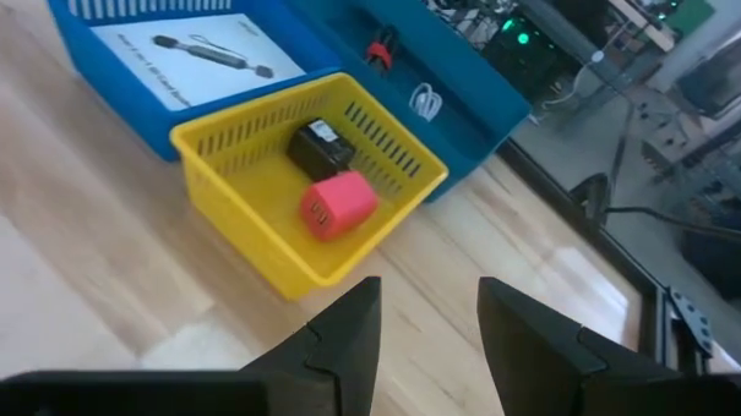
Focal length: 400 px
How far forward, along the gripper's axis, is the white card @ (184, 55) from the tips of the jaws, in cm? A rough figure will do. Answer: Roughly 19 centimetres ahead of the tips.
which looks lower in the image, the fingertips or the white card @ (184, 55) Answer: In the image, the fingertips appear lower than the white card @ (184, 55).
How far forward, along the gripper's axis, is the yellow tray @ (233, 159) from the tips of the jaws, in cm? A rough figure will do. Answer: Roughly 16 centimetres ahead of the tips.
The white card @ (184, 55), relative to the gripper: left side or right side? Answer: From what I can see, left.
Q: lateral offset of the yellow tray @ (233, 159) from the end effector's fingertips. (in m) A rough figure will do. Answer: Roughly 0.11 metres to the left for the yellow tray @ (233, 159).
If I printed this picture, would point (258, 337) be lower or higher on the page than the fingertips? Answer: In the picture, point (258, 337) appears lower than the fingertips.
